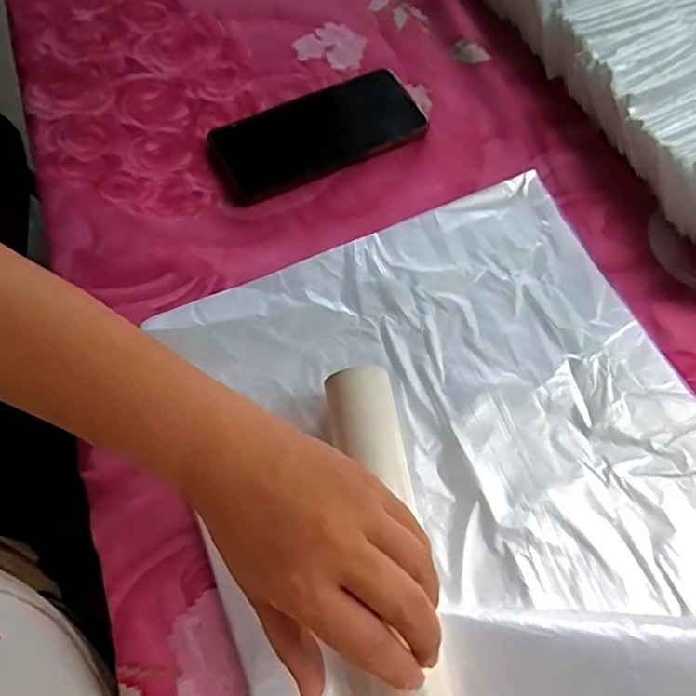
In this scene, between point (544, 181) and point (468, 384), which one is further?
point (544, 181)

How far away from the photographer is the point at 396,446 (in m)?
0.307

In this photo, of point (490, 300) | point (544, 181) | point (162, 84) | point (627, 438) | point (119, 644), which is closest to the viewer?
point (119, 644)

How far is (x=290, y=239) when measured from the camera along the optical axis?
0.396 m

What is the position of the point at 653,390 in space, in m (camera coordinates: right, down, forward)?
(0.191, 0.026, 0.340)

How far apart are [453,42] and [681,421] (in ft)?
1.155

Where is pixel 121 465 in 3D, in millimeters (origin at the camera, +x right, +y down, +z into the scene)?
(-138, 72, 333)

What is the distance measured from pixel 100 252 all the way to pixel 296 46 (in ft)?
0.796

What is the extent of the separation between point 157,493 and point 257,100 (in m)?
0.318

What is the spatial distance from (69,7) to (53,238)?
0.784 feet

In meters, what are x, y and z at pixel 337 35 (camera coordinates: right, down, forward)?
(-0.009, -0.271, 0.474)

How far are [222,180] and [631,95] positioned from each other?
30.5 centimetres

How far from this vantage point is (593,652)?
0.264 m

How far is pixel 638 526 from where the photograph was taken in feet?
1.029

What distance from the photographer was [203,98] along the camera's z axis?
1.472 feet

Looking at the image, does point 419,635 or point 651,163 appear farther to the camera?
point 651,163

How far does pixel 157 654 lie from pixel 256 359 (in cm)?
17.5

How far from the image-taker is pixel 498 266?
38.1cm

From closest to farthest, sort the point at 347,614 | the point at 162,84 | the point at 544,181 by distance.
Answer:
the point at 347,614 < the point at 544,181 < the point at 162,84

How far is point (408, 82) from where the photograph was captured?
17.72 inches

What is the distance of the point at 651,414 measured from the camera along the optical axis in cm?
33.5

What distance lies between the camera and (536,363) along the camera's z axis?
350mm

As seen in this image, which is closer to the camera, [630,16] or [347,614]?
[347,614]
